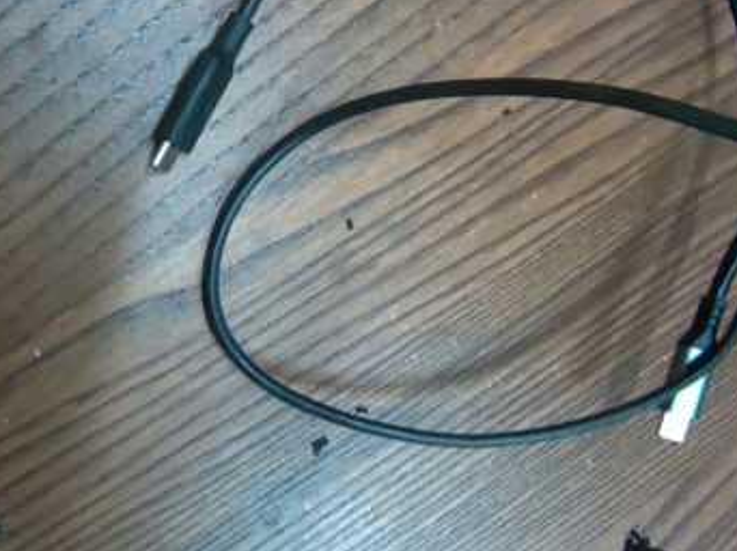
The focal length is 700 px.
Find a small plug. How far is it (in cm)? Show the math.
Pixel: (205, 80)
Edge pixels: (157, 169), (240, 16)
Apparent size = sqrt((240 - 157)^2 + (169 - 16)^2) = 174 px
Real size: about 4.3 cm
Depth = focal length * real size / apparent size = 700 * 4.3 / 174 = 17.3 cm
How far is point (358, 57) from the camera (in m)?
0.183
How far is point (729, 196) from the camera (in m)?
0.225
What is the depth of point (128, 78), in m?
0.169
